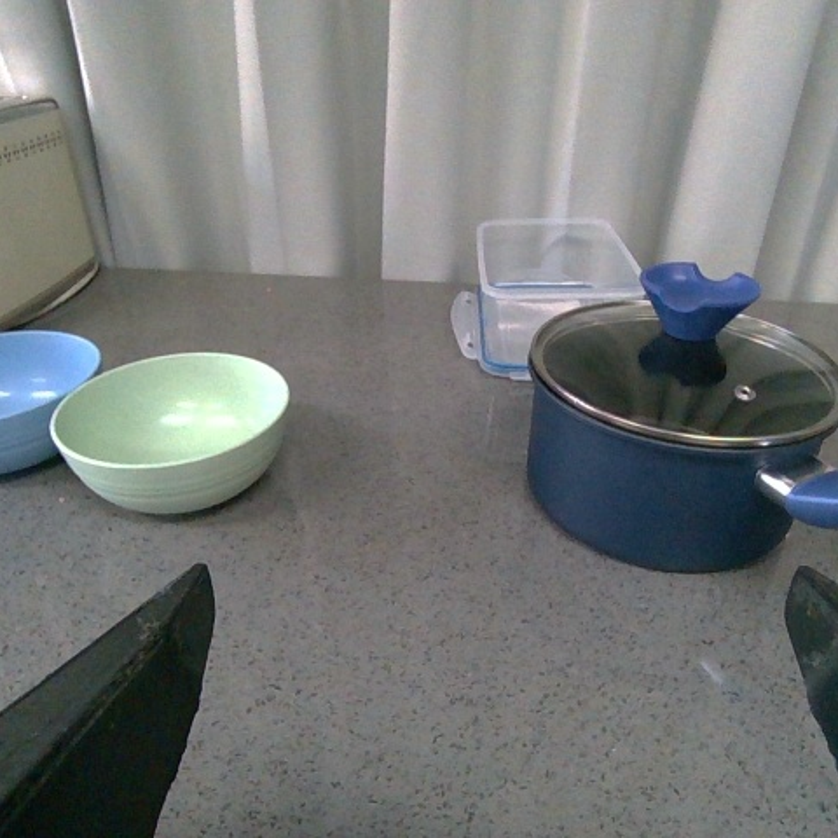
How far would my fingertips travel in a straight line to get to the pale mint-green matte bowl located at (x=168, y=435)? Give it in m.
About 0.41m from the pale mint-green matte bowl located at (x=168, y=435).
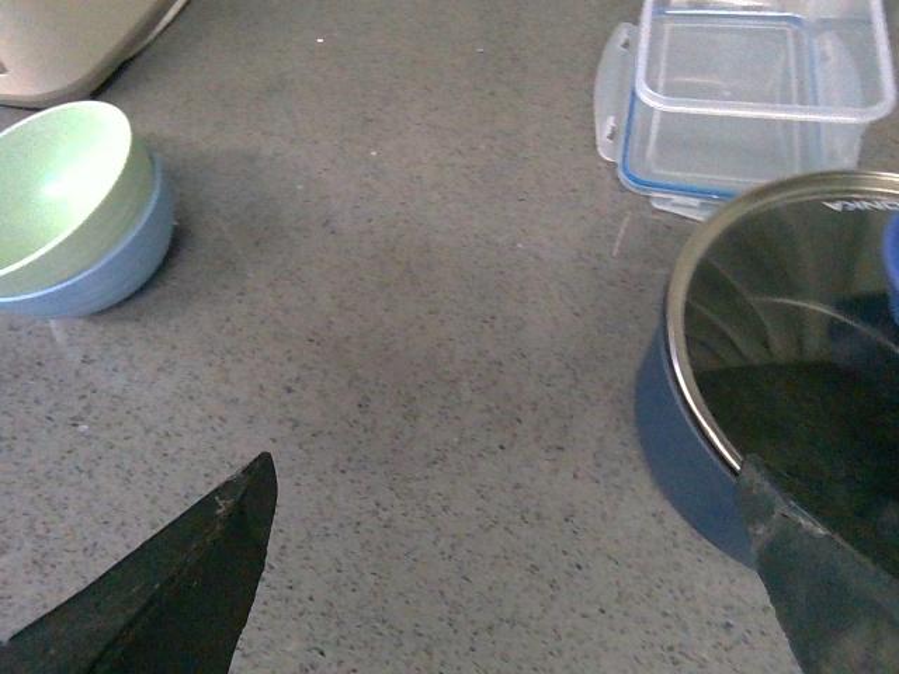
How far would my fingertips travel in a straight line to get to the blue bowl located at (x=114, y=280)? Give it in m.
About 0.30m from the blue bowl located at (x=114, y=280).
